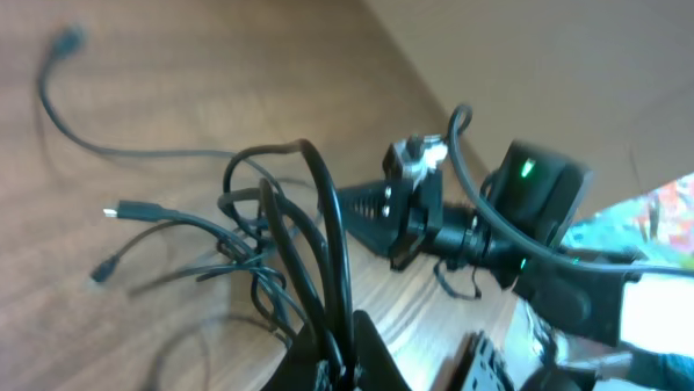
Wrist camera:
What is the range offset of pixel [635, 246] behind pixel [87, 252]? Tell me briefly. -> Just about 1.811 m.
Measure pixel [413, 291] to pixel [116, 371], straight line. Tell me briefly. -> Looks like 0.347 m.
Pick the farther one: pixel [351, 19] or pixel [116, 371]. Tell me briefly. -> Farther: pixel [351, 19]
Which sits in front relative to the camera, pixel [571, 378] or pixel [302, 81]? Tell me briefly. -> Should be pixel [571, 378].
